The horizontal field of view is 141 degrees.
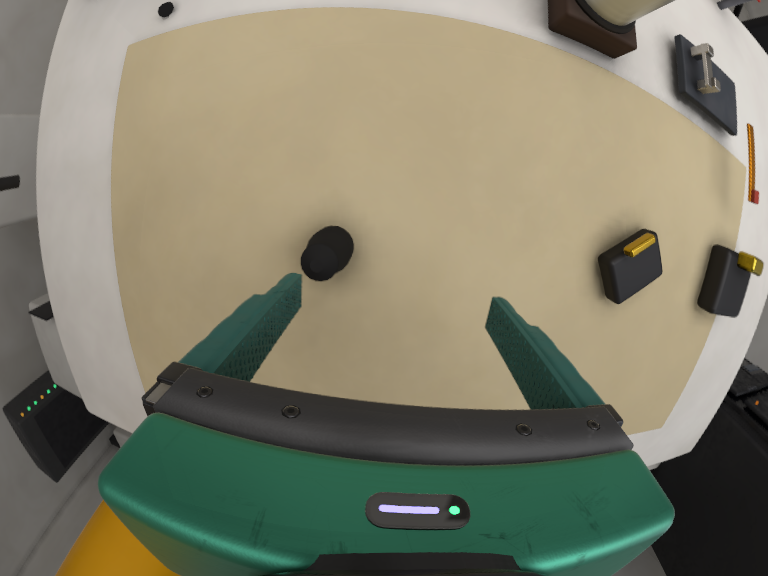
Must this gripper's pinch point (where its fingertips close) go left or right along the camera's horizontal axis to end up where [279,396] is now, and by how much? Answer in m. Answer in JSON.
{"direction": "left", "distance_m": 0.035}

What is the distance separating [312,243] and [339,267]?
0.04 meters

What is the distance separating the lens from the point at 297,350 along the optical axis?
39.4 cm

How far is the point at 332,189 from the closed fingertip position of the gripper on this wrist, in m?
0.18

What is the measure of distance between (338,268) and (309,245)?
0.116 ft

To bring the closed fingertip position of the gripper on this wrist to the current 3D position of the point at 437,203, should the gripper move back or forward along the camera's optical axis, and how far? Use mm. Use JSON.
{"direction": "forward", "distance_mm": 122}

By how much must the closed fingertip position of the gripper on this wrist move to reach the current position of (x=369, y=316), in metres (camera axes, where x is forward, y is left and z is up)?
(0.168, 0.026, -0.025)

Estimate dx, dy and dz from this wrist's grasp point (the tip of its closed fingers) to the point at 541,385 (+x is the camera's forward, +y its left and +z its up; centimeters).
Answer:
(-8.7, -6.1, -3.4)

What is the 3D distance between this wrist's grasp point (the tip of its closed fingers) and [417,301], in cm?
16.3

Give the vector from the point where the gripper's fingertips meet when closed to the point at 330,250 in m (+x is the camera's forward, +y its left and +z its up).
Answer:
(0.064, 0.056, 0.042)

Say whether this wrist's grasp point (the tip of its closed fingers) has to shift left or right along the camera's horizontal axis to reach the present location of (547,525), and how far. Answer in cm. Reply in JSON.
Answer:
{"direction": "right", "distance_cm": 2.2}

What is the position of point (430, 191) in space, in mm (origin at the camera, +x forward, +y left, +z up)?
(326, -51, 105)

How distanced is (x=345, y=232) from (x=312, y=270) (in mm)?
80

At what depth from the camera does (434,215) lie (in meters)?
0.33

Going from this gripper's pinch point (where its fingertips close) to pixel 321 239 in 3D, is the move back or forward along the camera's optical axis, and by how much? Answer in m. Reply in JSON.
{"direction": "forward", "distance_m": 0.079}

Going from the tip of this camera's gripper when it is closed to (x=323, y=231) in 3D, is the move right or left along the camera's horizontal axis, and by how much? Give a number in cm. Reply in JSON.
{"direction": "left", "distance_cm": 6.9}

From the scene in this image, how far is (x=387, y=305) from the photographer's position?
37.0cm

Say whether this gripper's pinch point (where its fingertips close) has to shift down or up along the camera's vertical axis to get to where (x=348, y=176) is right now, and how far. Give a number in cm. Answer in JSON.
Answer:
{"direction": "up", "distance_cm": 13.0}

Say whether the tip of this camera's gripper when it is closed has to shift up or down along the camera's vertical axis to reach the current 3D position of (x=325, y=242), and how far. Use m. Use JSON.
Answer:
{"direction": "up", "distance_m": 0.051}

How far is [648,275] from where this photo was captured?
31.4cm
